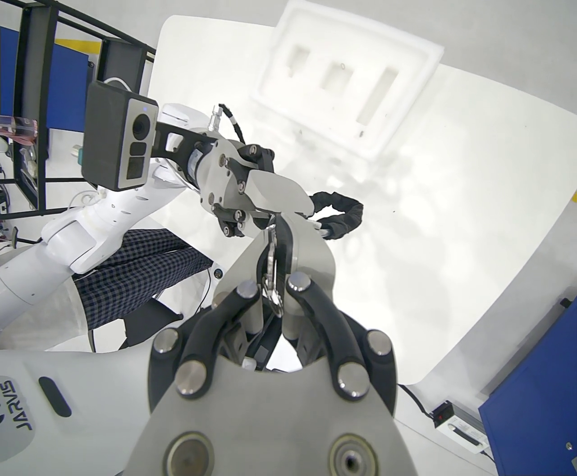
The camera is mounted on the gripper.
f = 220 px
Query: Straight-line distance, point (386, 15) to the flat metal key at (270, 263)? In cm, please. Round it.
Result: 129 centimetres
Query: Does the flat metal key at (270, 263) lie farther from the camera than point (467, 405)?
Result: No
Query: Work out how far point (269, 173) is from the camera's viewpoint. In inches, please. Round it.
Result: 7 inches
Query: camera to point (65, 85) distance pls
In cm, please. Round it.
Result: 138 centimetres
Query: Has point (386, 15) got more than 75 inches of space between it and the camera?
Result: No
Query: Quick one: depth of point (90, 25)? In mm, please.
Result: 1454 millimetres
